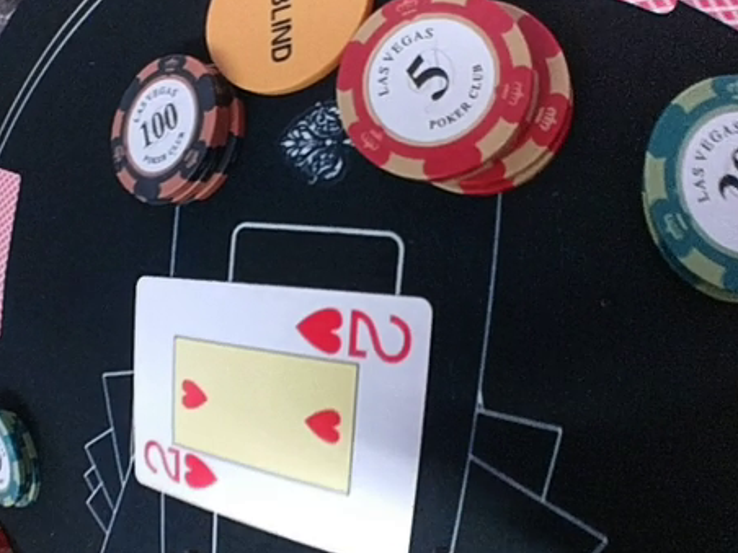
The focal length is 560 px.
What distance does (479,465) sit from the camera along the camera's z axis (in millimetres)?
111

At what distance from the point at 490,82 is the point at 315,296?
61mm

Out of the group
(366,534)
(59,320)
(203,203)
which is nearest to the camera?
(366,534)

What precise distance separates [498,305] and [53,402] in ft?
0.508

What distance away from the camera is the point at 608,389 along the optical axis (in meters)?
0.100

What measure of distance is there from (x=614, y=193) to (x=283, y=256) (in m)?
0.075

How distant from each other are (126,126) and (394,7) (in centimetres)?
8.2

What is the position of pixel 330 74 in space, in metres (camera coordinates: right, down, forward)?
(-0.008, -0.048, 0.127)

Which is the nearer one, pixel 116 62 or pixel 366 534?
pixel 366 534

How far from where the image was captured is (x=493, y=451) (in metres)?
0.109

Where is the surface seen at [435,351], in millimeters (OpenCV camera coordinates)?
(14, 16, 115)

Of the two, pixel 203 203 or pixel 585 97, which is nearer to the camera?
pixel 585 97

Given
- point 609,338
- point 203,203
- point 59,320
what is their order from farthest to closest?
1. point 59,320
2. point 203,203
3. point 609,338

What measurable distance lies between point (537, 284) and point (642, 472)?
0.043 m

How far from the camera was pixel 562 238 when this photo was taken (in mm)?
105

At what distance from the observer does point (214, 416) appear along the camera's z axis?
5.49 inches

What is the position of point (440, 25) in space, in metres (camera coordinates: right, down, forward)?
(0.015, -0.049, 0.102)

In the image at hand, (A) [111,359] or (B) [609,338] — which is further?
(A) [111,359]

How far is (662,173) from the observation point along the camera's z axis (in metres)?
0.091

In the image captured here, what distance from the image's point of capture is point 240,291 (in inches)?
5.38

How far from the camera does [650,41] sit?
0.317 ft

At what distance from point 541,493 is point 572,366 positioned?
27 mm

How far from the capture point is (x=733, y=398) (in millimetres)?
90
